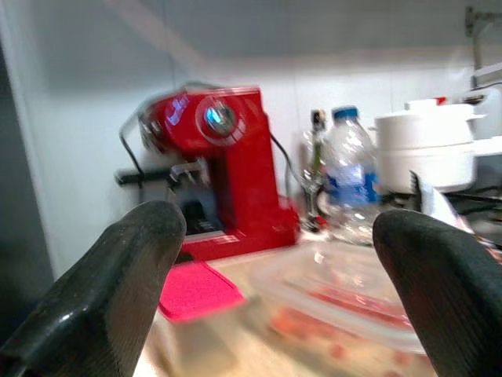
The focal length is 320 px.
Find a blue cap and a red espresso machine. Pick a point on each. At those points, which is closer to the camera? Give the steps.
Blue cap: at (349, 111), depth ≈ 38.3 cm
Red espresso machine: at (215, 126), depth ≈ 50.6 cm
Comparison: 38.3 < 50.6
Closer: blue cap
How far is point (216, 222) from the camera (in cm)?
62.5
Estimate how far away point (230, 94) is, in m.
0.512
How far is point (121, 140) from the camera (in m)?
0.653
